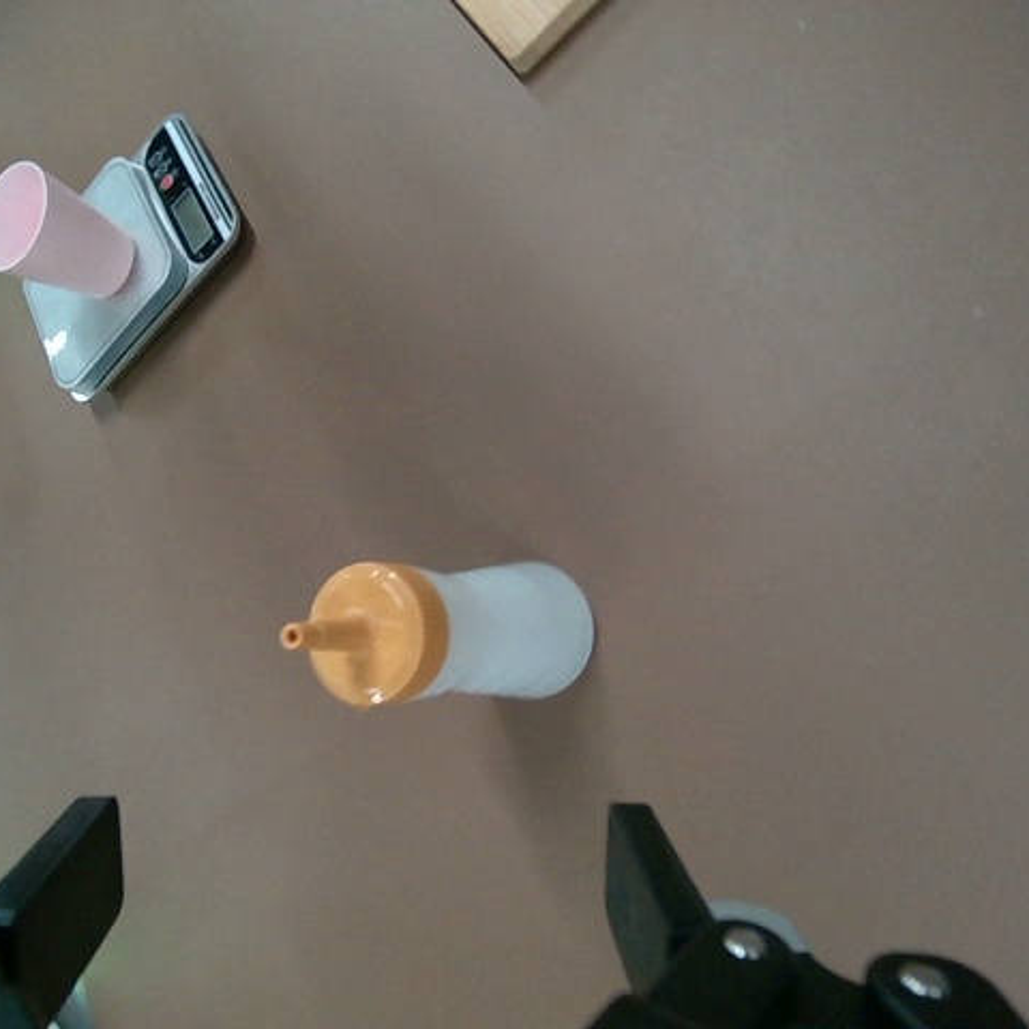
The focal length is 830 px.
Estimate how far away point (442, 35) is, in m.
0.535
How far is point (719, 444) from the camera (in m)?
0.403
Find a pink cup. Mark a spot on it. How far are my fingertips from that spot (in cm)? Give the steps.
Where the fingertips would meet: at (370, 820), depth: about 16.4 cm
Pink cup: at (41, 234), depth: about 53.8 cm
Forward = object depth - fingertip depth = 53.8 - 16.4 = 37.4 cm
Right of the fingertips: about -24.0 cm
Down from the fingertips: about -24.5 cm
Distance = sqrt(forward^2 + right^2 + down^2) = sqrt(37.4^2 + (-24.0)^2 + (-24.5)^2) = 50.7 cm
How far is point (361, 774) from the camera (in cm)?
48.7
